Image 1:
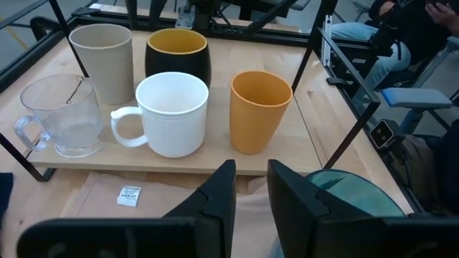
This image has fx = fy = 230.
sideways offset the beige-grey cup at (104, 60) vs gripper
189 millimetres to the left

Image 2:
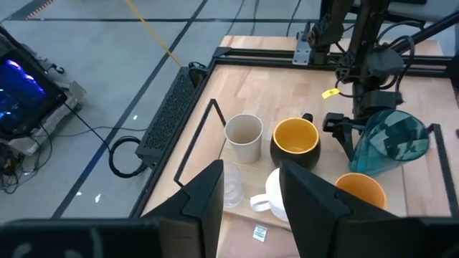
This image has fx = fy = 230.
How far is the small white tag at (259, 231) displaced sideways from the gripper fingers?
52 millimetres to the right

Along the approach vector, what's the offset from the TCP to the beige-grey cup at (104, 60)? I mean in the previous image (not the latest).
240 millimetres

